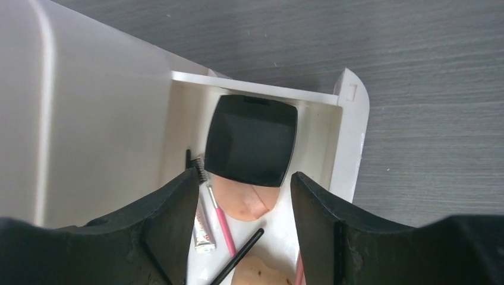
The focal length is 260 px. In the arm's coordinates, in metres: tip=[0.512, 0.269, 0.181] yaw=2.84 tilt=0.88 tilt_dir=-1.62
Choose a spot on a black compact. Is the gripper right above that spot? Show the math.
Black compact: at (251, 139)
Spot straight below the gripper: (263, 167)
Gap right in the picture ≈ -0.010 m
Gap up in the picture ≈ 0.022 m
Picture right, in the arm's axes = (cos(yaw), sin(yaw)) = (cos(2.84), sin(2.84)) = (-0.955, 0.297)
Picture up, in the arm's axes = (-sin(yaw), cos(yaw)) = (-0.297, -0.955)
Move = gap right * picture right + gap up * picture up = -0.010 * (-0.955, 0.297) + 0.022 * (-0.297, -0.955) = (0.003, -0.024) m
Goal = tip + move = (0.512, 0.269) + (0.003, -0.024) = (0.515, 0.245) m
Distance to move = sqrt(0.003^2 + (-0.024)^2) = 0.024 m
Lined up (within 0.02 m)? 0.024 >= 0.02, so no
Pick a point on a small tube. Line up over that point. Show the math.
Small tube: at (204, 240)
Spot straight below the gripper: (263, 167)
Gap right in the picture ≈ -0.062 m
Gap up in the picture ≈ -0.072 m
Picture right, in the arm's axes = (cos(yaw), sin(yaw)) = (cos(2.84), sin(2.84)) = (-0.955, 0.297)
Picture up, in the arm's axes = (-sin(yaw), cos(yaw)) = (-0.297, -0.955)
Move = gap right * picture right + gap up * picture up = -0.062 * (-0.955, 0.297) + (-0.072) * (-0.297, -0.955) = (0.081, 0.050) m
Goal = tip + move = (0.512, 0.269) + (0.081, 0.050) = (0.593, 0.319) m
Distance to move = sqrt(0.081^2 + 0.050^2) = 0.095 m
Lined up before moving (within 0.02 m)? 0.095 >= 0.02, so no
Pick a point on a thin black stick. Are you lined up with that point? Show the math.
Thin black stick: at (240, 255)
Spot straight below the gripper: (263, 167)
Gap right in the picture ≈ -0.026 m
Gap up in the picture ≈ -0.080 m
Picture right, in the arm's axes = (cos(yaw), sin(yaw)) = (cos(2.84), sin(2.84)) = (-0.955, 0.297)
Picture up, in the arm's axes = (-sin(yaw), cos(yaw)) = (-0.297, -0.955)
Move = gap right * picture right + gap up * picture up = -0.026 * (-0.955, 0.297) + (-0.080) * (-0.297, -0.955) = (0.049, 0.069) m
Goal = tip + move = (0.512, 0.269) + (0.049, 0.069) = (0.561, 0.338) m
Distance to move = sqrt(0.049^2 + 0.069^2) = 0.085 m
Lined up (within 0.02 m)? 0.085 >= 0.02, so no
